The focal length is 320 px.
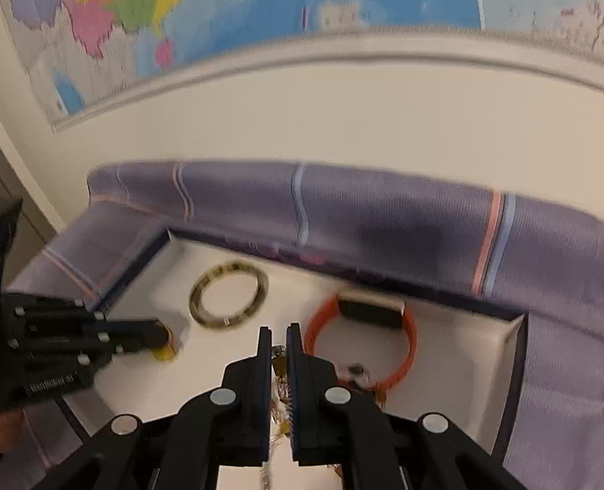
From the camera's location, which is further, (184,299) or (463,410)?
(184,299)

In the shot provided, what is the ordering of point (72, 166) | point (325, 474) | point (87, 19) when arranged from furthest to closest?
point (72, 166) > point (87, 19) > point (325, 474)

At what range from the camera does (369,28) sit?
0.542 ft

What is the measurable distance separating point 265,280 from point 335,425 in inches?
6.71

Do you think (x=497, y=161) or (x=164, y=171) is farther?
(x=164, y=171)

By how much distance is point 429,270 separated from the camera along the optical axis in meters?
0.246

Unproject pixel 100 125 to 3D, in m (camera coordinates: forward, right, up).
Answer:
(0.405, -0.320, 0.199)

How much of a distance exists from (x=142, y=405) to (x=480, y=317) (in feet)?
0.760

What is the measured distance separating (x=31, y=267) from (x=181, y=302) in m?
0.343

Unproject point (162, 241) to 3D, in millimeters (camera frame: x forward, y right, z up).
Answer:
(279, -132, 4)

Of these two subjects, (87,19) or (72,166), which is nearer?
(87,19)

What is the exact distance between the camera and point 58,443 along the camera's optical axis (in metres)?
0.162

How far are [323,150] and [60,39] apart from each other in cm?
44.3

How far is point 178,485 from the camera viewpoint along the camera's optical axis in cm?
4.3

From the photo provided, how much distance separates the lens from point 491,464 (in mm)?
48

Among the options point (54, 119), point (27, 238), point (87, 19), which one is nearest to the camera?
point (87, 19)

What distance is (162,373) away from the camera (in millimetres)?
200

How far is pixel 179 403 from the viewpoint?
7.10 inches

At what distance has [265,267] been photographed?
0.779 feet

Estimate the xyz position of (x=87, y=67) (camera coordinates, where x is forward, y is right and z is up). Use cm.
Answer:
(31.3, -29.3, 25.7)

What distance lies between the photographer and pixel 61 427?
0.570 feet

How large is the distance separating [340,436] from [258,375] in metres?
0.032

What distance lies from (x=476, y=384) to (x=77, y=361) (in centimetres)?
22.9
